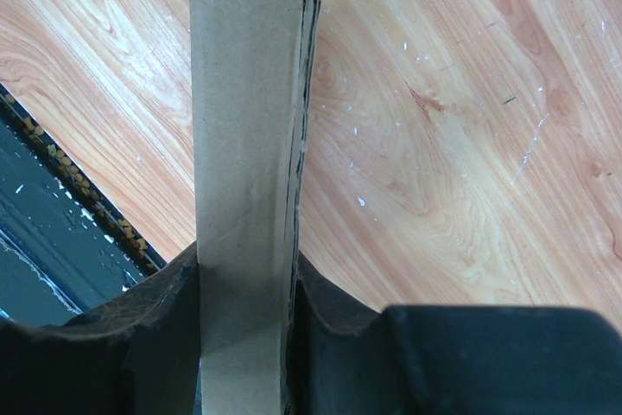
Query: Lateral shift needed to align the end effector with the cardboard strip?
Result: Compared with the fingertips, the cardboard strip sits off to the side by 0.004 meters to the right.
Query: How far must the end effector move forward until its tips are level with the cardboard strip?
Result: The approach depth from the fingertips to the cardboard strip is about 0.013 meters.
